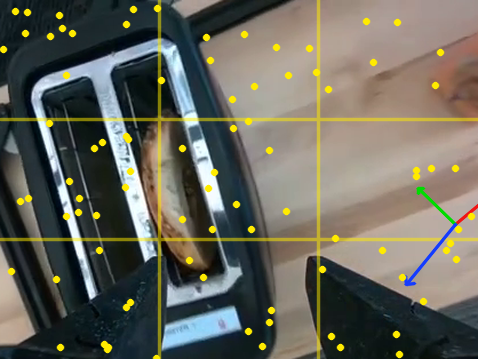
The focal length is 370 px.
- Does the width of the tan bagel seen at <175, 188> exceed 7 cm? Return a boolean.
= false
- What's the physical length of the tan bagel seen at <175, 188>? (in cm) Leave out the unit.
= 8.7
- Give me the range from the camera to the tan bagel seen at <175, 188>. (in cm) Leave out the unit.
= 19.6
